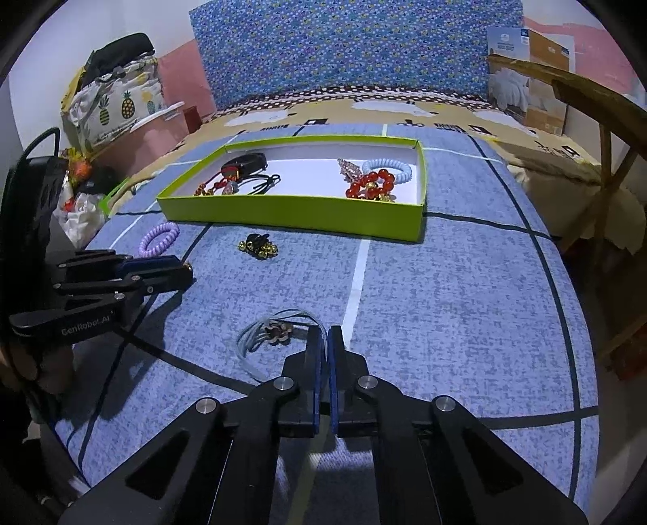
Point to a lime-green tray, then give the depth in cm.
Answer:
[291, 210], 19.2 cm

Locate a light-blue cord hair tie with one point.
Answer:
[261,337]

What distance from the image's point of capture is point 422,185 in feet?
0.62

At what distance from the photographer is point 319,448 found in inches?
3.73

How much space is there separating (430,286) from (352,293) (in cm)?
5.2

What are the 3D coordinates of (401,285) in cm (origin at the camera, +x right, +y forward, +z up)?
(5.1, 15.4, -0.9)

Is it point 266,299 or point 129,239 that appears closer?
point 266,299

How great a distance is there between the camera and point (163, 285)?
0.504 ft

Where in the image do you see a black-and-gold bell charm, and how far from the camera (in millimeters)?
(259, 245), 186 millimeters

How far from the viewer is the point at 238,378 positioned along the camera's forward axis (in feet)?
0.41

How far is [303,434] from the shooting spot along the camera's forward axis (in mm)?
64

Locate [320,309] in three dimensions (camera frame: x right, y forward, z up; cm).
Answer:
(0.0, 15.1, -2.4)

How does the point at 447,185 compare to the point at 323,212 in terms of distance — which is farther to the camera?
the point at 447,185

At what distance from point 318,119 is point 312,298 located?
765 mm

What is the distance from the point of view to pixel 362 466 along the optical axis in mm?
86

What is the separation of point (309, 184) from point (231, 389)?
211 millimetres

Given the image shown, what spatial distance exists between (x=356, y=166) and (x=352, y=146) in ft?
0.15

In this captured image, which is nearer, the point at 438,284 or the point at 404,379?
the point at 404,379

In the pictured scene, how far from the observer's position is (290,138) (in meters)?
0.30

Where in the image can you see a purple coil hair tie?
(159, 239)

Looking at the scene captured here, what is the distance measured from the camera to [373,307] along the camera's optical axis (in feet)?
0.48
